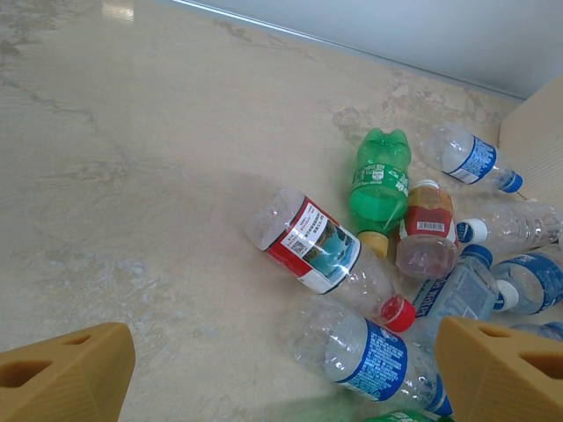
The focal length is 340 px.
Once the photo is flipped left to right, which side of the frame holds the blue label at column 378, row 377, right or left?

Left.

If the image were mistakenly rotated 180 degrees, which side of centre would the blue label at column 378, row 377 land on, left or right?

Left.

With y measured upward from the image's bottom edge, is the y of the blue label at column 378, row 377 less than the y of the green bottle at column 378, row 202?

Yes.

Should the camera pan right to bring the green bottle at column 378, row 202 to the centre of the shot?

Yes.

